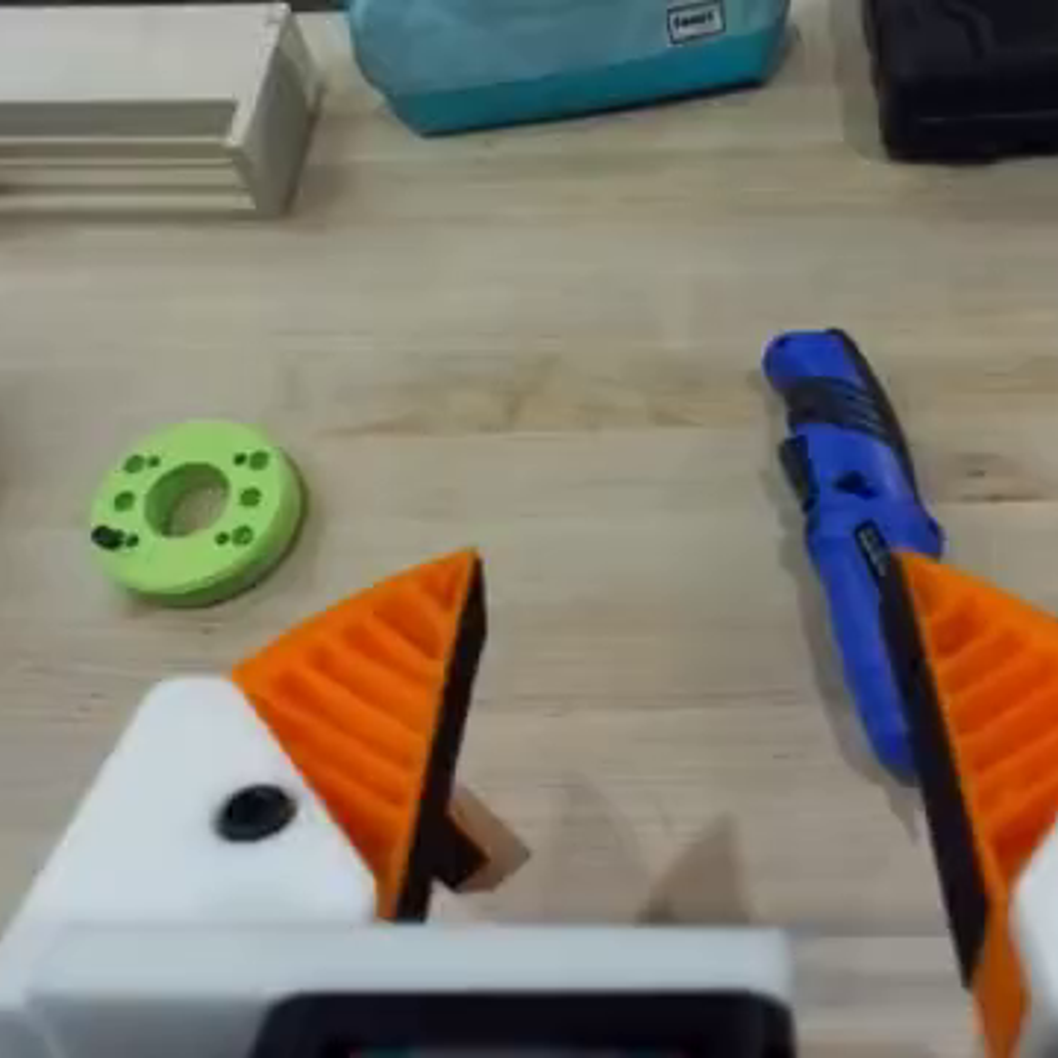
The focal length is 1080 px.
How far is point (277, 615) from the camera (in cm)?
47.1
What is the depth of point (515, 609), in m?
0.466
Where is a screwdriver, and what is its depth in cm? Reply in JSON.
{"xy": [847, 515], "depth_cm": 43.2}
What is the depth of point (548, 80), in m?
0.584
